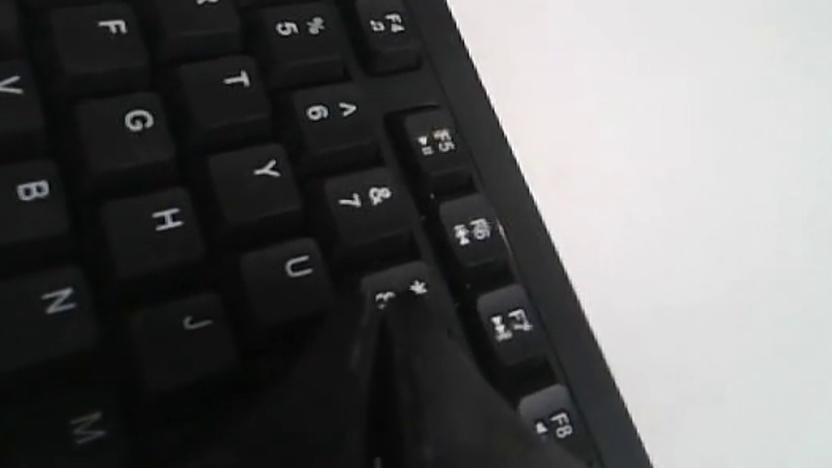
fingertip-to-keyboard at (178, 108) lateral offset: 35mm to the left.
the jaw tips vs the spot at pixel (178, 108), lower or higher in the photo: Lower.
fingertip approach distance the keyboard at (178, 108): 33mm.
